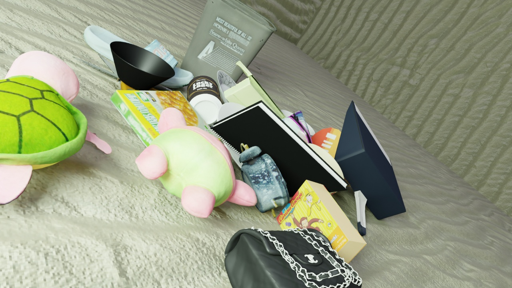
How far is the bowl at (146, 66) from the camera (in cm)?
68.9
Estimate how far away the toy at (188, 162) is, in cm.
53.9
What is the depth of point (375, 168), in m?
0.786
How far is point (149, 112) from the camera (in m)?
0.625
